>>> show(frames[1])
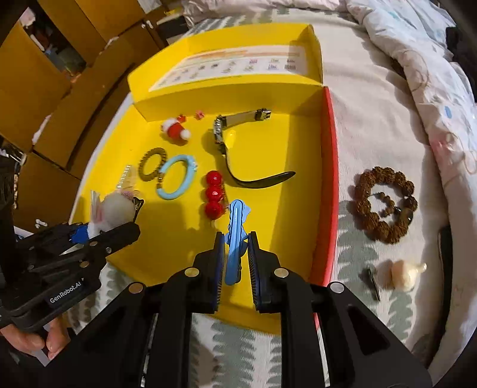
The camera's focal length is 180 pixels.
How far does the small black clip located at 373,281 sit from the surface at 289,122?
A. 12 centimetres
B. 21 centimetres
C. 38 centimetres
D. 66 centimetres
B
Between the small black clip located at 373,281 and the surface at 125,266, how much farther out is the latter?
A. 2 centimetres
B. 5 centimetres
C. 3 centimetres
B
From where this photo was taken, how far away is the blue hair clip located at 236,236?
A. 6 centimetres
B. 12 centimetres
B
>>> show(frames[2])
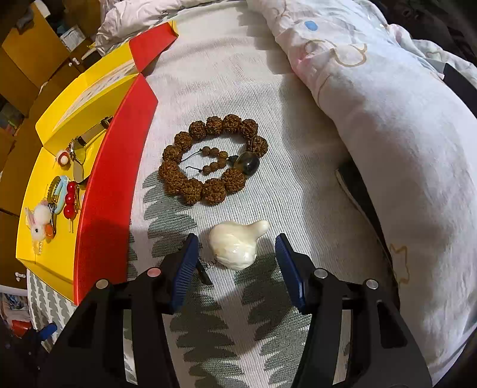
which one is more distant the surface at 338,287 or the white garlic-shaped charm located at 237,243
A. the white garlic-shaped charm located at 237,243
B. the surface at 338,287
A
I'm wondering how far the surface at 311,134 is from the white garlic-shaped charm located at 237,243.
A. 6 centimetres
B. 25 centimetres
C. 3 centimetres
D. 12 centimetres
D
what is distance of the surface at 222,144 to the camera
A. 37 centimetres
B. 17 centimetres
B
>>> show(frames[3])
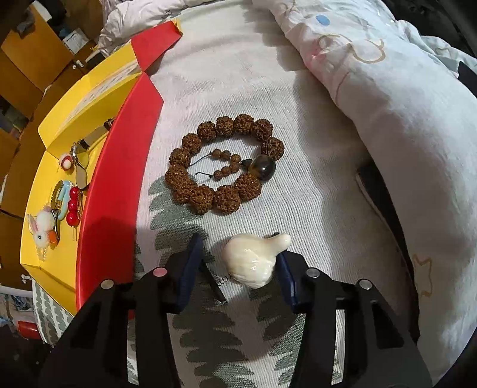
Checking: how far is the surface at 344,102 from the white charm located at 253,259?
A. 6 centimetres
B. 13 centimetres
B
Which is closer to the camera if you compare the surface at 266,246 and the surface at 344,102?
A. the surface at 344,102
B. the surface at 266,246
B
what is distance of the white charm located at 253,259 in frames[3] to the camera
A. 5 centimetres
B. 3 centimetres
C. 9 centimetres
C
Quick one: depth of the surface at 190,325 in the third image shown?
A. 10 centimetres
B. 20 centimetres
A
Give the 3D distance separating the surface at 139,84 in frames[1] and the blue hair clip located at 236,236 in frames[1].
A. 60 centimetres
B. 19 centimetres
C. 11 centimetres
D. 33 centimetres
D
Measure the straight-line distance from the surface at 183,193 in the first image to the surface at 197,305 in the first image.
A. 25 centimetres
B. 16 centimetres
B
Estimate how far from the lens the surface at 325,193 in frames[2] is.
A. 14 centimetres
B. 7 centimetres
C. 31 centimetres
A
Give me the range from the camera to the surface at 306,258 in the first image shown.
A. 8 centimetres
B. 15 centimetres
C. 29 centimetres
B
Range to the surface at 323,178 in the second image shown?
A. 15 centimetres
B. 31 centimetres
A
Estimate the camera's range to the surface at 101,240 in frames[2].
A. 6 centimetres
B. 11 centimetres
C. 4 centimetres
B
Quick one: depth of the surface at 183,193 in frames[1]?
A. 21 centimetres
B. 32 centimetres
A
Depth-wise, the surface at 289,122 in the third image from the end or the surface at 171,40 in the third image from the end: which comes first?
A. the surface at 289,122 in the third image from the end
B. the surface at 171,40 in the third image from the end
A
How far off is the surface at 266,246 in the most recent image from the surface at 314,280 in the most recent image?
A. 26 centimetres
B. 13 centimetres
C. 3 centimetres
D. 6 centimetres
C
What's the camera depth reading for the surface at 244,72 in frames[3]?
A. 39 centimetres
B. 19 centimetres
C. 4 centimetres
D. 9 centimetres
B
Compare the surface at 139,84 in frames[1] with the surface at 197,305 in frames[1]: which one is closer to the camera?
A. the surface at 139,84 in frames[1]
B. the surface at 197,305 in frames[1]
B
